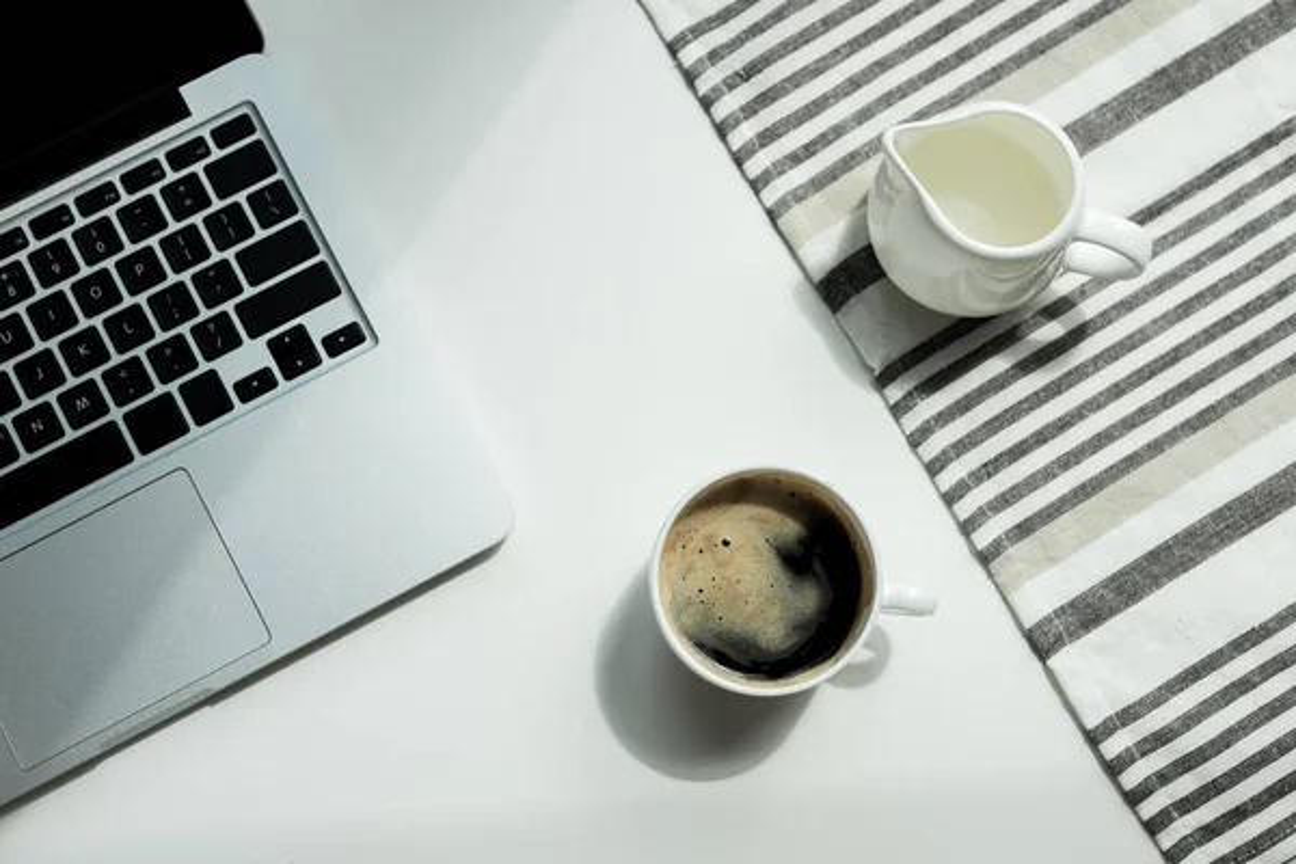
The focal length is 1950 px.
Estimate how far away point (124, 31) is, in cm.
72.8
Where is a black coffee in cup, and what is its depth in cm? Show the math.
Pixel: (767, 575)
Opposite edges: (672, 528), (860, 627)
Size in the image = √((860 − 672)² + (627 − 528)²) = 212 px
Real size ≈ 7.8 cm
Depth = focal length × real size / size in the image = 1950 × 7.8 / 212 = 71.7 cm
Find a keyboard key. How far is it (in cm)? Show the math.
Pixel: (288, 301)
Opposite edges: (243, 325), (331, 277)
Size in the image = √((331 − 243)² + (325 − 277)²) = 100 px
Real size ≈ 3.8 cm
Depth = focal length × real size / size in the image = 1950 × 3.8 / 100 = 74.1 cm
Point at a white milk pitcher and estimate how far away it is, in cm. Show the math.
Pixel: (990, 212)
Opposite edges: (873, 189), (1150, 243)
Size in the image = √((1150 − 873)² + (243 − 189)²) = 282 px
Real size ≈ 10.5 cm
Depth = focal length × real size / size in the image = 1950 × 10.5 / 282 = 72.6 cm
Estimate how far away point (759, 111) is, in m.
0.766
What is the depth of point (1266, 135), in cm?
75.4
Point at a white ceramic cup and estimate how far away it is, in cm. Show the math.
Pixel: (867, 612)
Opposite edges: (653, 603), (929, 595)
Size in the image = √((929 − 653)² + (603 − 595)²) = 276 px
Real size ≈ 9.9 cm
Depth = focal length × real size / size in the image = 1950 × 9.9 / 276 = 69.9 cm
